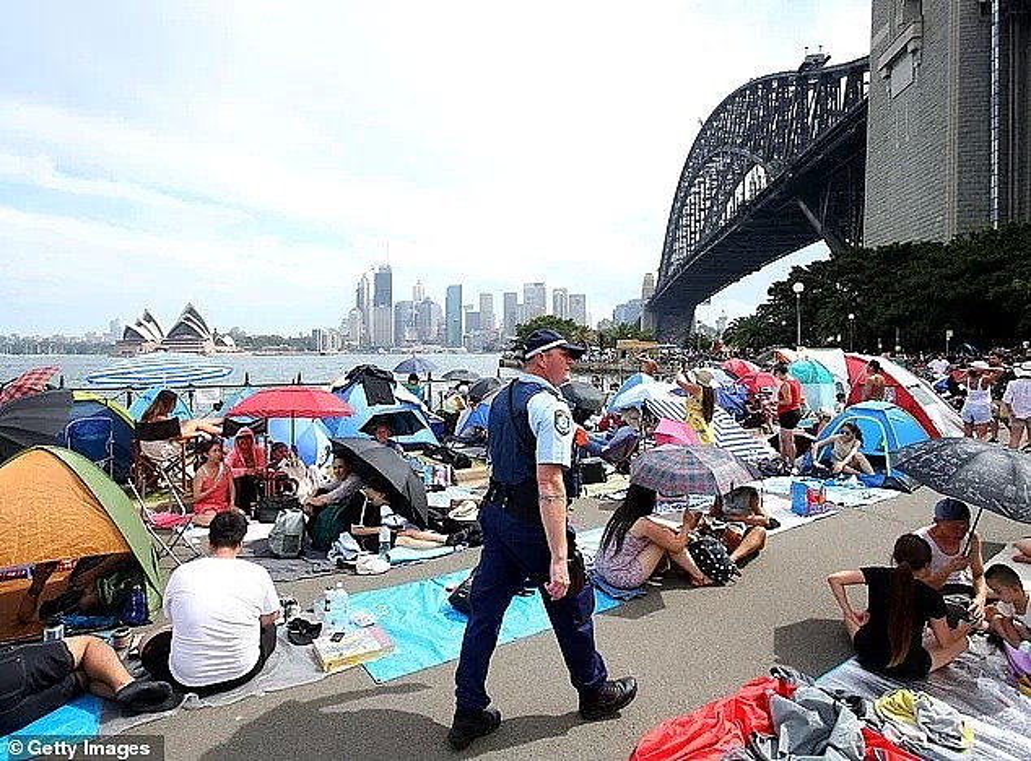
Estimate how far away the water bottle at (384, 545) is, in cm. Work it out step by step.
Edges: (385, 525), (385, 560)
Physical size: about 31.2 cm
Size in pixels = 560 - 525 = 35 px
Focal length: about 670 px
Depth = focal length * physical size / size in pixels = 670 * 31.2 / 35 = 597.3 cm
